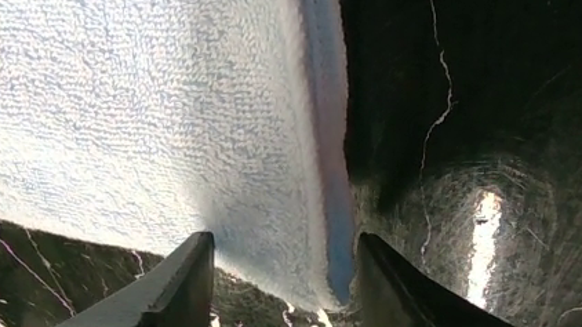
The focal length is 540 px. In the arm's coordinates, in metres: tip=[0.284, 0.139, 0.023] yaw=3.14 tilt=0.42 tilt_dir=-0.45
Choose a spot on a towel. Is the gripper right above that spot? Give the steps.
Towel: at (94, 40)
Spot straight below the gripper: (284, 244)
Offset right in the picture ≈ -0.041 m
Offset up in the picture ≈ 0.057 m
Picture right, in the arm's axes = (cos(yaw), sin(yaw)) = (cos(3.14), sin(3.14)) = (-1.000, 0.002)
Picture up, in the arm's axes = (-sin(yaw), cos(yaw)) = (-0.002, -1.000)
Move = offset right · picture right + offset up · picture up = -0.041 · (-1.000, 0.002) + 0.057 · (-0.002, -1.000) = (0.041, -0.057) m
Goal = tip + move = (0.284, 0.139) + (0.041, -0.057) = (0.325, 0.082) m
Length of the move = √(0.041² + (-0.057)²) = 0.070 m
Lined up (within 0.02 m)? 0.070 ≥ 0.02, so no
